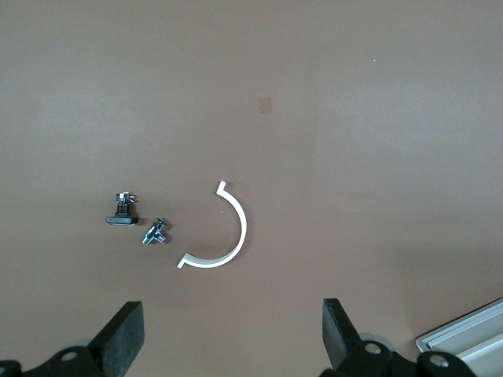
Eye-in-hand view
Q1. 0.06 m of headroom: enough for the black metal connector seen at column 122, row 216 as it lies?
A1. yes

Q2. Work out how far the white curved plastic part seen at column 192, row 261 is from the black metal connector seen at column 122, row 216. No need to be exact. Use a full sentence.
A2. A string stretched from the white curved plastic part seen at column 192, row 261 to the black metal connector seen at column 122, row 216 would measure 0.16 m.

